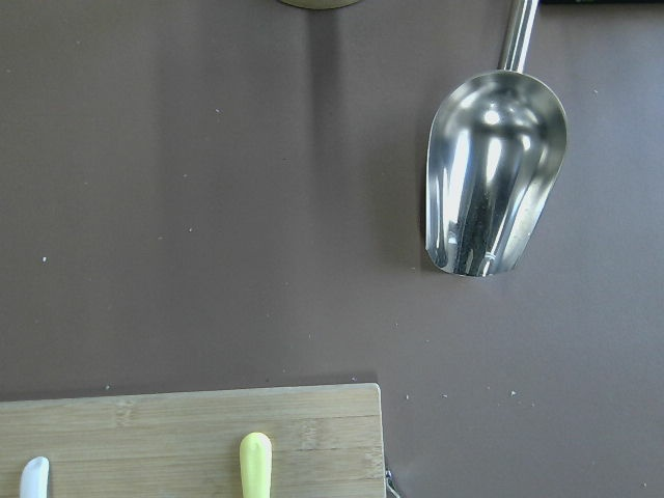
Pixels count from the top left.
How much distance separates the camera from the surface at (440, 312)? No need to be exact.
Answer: Looks like 37 centimeters.
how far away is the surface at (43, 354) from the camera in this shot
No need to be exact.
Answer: Approximately 37 centimeters.
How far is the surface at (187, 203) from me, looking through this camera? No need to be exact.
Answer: I'd estimate 37 centimeters.
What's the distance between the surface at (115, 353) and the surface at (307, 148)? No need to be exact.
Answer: Around 22 centimeters.
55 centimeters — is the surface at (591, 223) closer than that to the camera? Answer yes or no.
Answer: yes
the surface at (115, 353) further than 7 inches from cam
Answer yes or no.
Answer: yes
